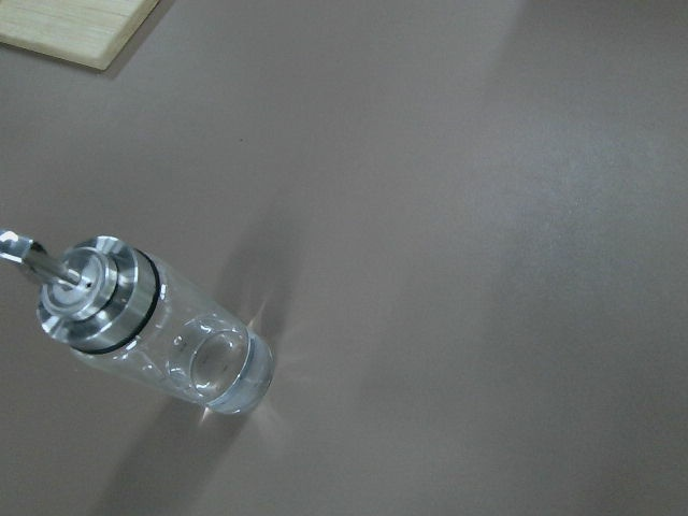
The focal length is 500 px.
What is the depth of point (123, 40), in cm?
54.2
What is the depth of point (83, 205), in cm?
46.5
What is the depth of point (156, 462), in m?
0.35
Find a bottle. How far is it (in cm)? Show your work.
Position in the image: (132, 319)
Edges: (103, 369), (158, 259)
Apparent size = √((158 - 103)² + (369 - 259)²) = 123 px
Actual size ≈ 5.7 cm
Depth = focal length × actual size / apparent size = 500 × 5.7 / 123 = 23.2 cm
